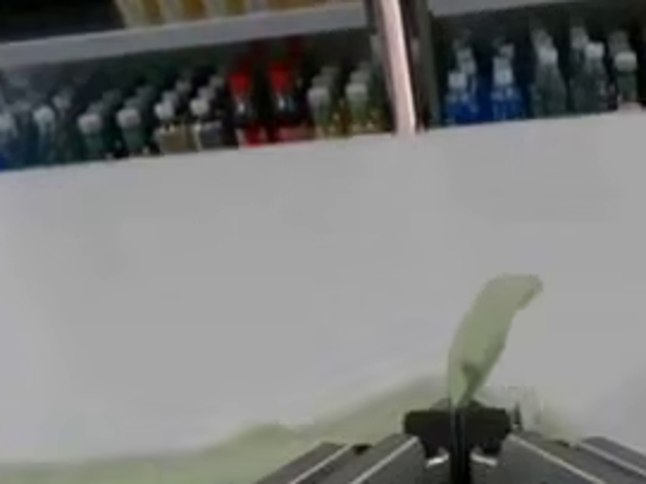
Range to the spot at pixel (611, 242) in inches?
From the viewpoint of this photo, the spot at pixel (611, 242) is 15.9 inches away.
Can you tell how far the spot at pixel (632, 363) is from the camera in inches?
Seen from the camera, the spot at pixel (632, 363) lies at a depth of 12.5 inches.
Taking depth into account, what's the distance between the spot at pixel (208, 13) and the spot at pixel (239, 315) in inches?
Measured point to point, the spot at pixel (208, 13) and the spot at pixel (239, 315) are 42.7 inches apart.
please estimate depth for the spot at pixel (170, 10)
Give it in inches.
The range from the camera to the spot at pixel (170, 10) is 55.4 inches.
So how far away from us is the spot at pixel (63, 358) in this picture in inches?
The spot at pixel (63, 358) appears at a camera distance of 16.1 inches.
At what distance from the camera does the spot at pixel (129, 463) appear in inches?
The distance from the camera to the spot at pixel (129, 463) is 12.8 inches.
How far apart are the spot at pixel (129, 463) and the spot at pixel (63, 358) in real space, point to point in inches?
The spot at pixel (129, 463) and the spot at pixel (63, 358) sit about 4.0 inches from each other.
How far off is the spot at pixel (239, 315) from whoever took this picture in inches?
The spot at pixel (239, 315) sits 16.3 inches from the camera.
